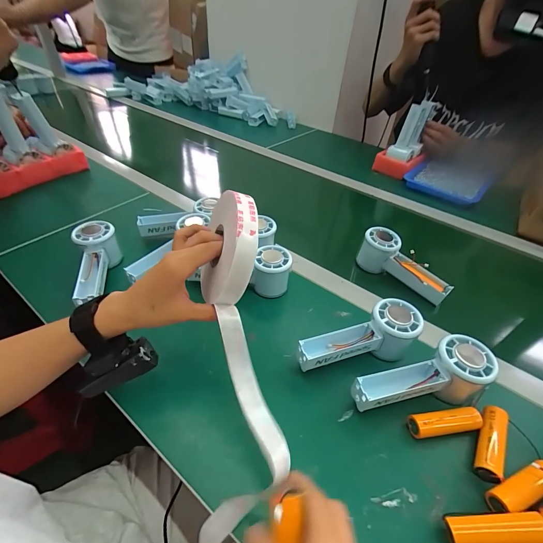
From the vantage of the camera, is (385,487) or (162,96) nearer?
(385,487)

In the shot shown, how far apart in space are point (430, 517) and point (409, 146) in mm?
768

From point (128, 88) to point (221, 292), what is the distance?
1.243 meters

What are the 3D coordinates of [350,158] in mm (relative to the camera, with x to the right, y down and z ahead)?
(241, -343, 893)

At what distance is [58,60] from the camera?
4.348 feet

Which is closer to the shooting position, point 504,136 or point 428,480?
point 428,480

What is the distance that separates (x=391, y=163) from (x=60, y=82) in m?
1.472

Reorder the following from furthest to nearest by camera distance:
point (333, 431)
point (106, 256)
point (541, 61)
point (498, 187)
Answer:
1. point (541, 61)
2. point (498, 187)
3. point (106, 256)
4. point (333, 431)

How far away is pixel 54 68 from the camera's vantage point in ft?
4.384

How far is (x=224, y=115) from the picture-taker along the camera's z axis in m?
1.087

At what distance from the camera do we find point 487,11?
2.364ft

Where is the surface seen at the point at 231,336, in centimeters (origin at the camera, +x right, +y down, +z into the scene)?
(-3.6, 5.8, 26.3)

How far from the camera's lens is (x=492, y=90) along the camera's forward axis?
878 mm

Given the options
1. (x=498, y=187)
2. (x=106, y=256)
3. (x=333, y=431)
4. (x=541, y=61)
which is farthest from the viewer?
(x=541, y=61)

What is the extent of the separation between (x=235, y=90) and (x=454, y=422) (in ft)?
3.933

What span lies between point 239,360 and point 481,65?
3.403 ft

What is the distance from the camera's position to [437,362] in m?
0.325

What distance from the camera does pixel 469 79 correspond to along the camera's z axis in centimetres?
84.3

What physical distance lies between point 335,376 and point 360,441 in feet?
0.233

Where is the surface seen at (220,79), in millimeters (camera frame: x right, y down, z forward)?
(-184, -692, 1060)

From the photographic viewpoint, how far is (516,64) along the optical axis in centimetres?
80.9

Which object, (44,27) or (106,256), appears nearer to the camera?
(106,256)

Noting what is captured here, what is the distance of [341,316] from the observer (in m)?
0.420
